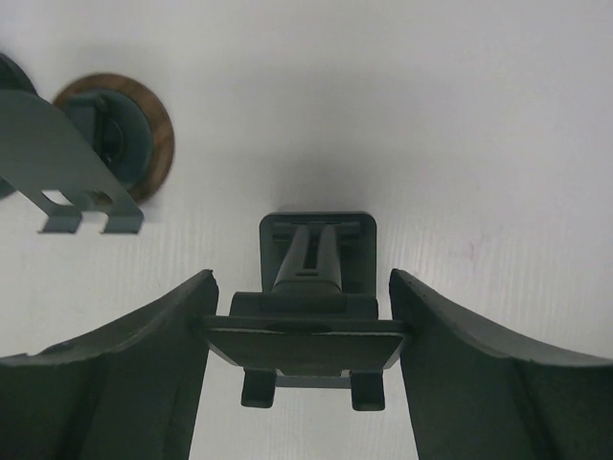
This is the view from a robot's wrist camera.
**Find a black phone stand and give the pixel. Write NOT_FOUND for anything that's not in the picture.**
(316, 240)

**What's the distance to the spot at (118, 356) from the camera position, in cm?**
7 cm

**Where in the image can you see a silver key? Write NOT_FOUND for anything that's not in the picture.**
NOT_FOUND

